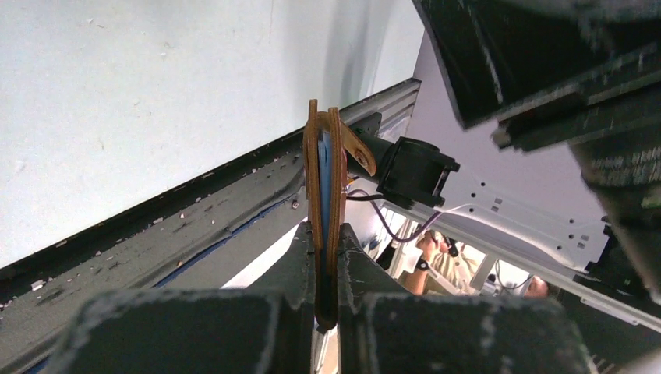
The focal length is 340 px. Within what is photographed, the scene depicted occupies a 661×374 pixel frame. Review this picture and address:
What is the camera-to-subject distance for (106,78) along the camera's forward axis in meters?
0.179

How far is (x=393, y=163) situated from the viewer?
42.8 centimetres

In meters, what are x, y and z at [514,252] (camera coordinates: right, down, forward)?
(0.333, 0.120, 0.614)

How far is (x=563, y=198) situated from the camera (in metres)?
0.648

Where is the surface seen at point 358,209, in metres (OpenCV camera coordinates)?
(0.050, 0.045, 0.671)

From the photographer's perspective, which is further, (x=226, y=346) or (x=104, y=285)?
(x=104, y=285)

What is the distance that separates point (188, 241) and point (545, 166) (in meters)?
0.650

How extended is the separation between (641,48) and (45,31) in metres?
0.241

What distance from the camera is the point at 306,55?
32.9 cm

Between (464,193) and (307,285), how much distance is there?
1.218 ft

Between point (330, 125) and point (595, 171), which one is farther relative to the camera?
point (595, 171)

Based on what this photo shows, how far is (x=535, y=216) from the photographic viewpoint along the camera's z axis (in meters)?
0.406

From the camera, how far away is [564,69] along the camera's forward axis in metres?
0.134

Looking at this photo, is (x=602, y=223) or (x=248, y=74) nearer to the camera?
(x=248, y=74)

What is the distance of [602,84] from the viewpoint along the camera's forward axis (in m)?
0.131

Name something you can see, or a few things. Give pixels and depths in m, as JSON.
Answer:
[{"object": "card holder", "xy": [326, 175], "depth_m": 0.114}]

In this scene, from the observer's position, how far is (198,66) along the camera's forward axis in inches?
8.91

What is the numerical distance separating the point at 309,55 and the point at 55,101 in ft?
0.732
